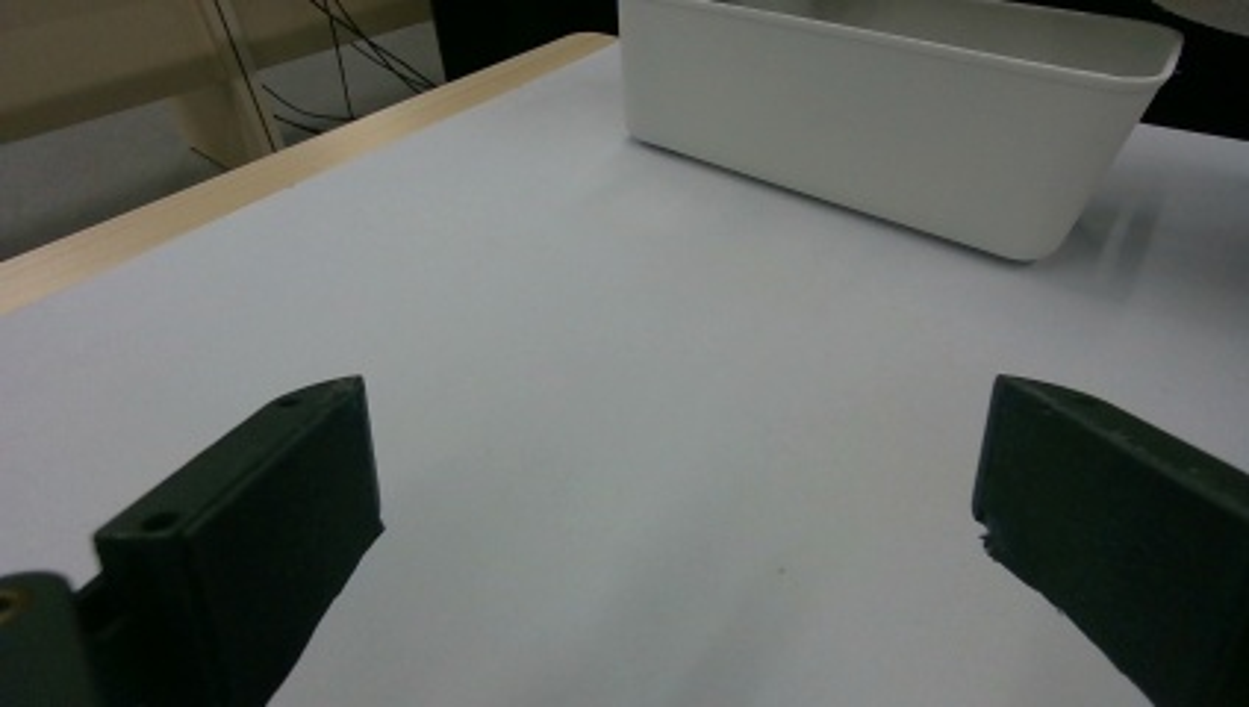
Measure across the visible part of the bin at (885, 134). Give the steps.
Real size ≈ 25.9 cm
Opposite edges: (624, 78), (1120, 146)
Size in the image = sqrt((1120 - 624)^2 + (146 - 78)^2) = 501 px
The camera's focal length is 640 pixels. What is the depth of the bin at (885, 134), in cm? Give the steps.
Depth = focal length * real size / size in the image = 640 * 25.9 / 501 = 33.1 cm
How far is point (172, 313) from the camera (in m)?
0.302
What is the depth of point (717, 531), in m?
0.217
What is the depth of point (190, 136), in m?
1.793
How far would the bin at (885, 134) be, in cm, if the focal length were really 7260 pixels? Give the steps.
Depth = focal length * real size / size in the image = 7260 * 25.9 / 501 = 375.3 cm
